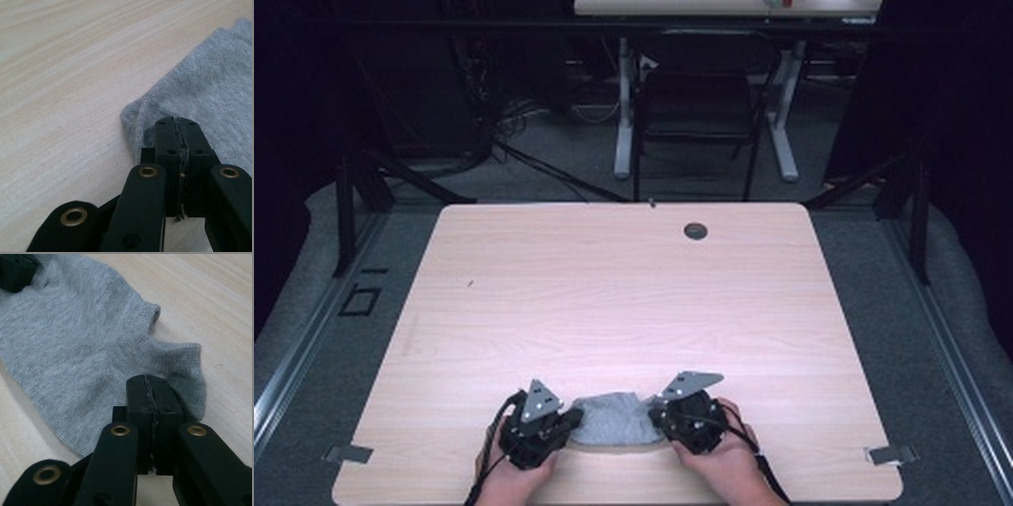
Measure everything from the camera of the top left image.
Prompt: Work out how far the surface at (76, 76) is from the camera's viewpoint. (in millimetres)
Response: 141 millimetres.

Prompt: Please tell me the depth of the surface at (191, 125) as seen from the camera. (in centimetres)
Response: 9.2 centimetres.

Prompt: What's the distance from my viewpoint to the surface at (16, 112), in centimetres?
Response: 13.0 centimetres.

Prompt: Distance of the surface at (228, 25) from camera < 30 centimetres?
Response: Yep.

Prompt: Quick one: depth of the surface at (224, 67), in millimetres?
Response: 133 millimetres.

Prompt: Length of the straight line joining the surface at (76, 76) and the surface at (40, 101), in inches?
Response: 1.0 inches.

